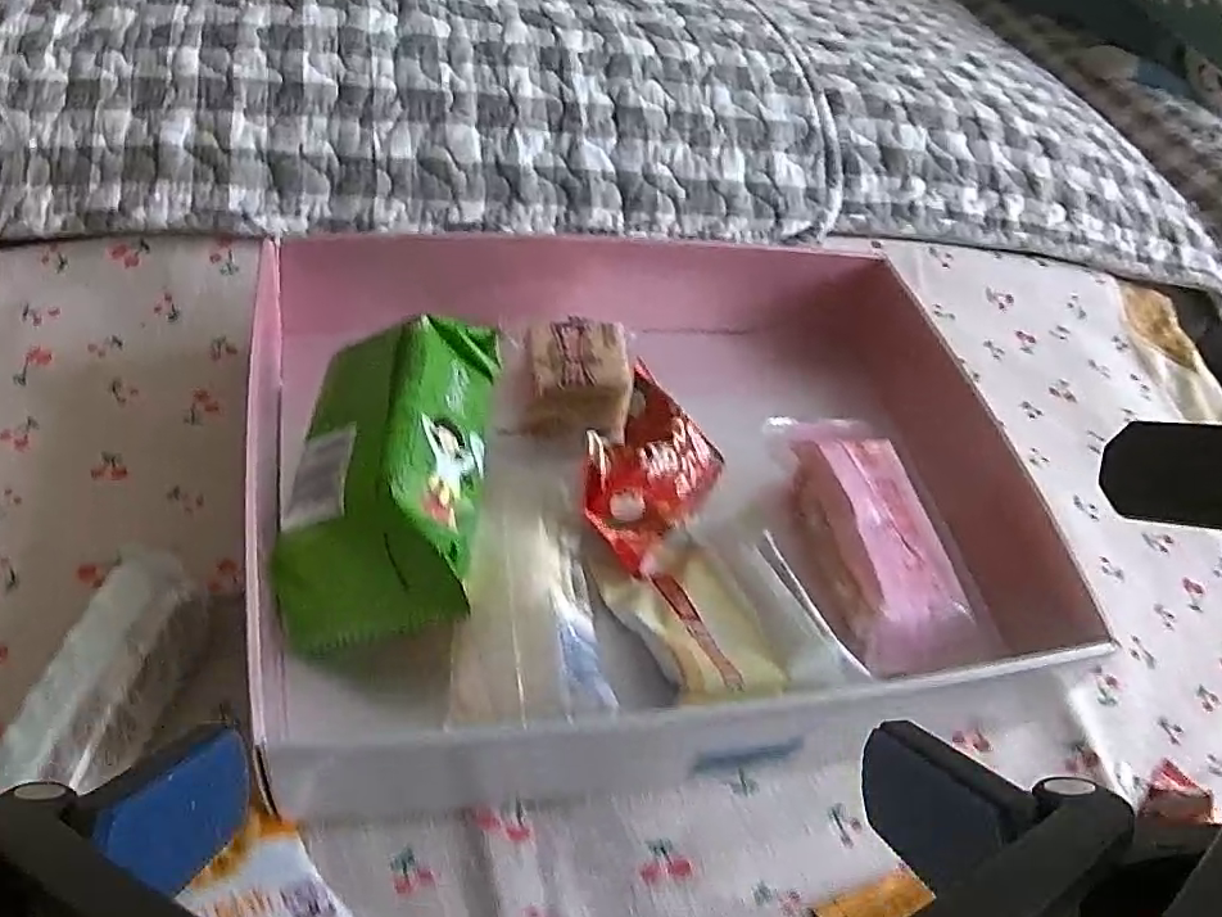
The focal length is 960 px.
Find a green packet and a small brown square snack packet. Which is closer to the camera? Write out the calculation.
Green packet: pixel (380, 501), depth ≈ 24.0 cm
Small brown square snack packet: pixel (579, 369), depth ≈ 32.5 cm
Depths: 24.0 < 32.5
Answer: green packet
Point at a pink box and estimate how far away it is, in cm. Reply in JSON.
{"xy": [757, 333], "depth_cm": 39.3}
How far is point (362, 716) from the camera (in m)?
0.256
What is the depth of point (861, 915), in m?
0.231
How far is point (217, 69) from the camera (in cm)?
36.0
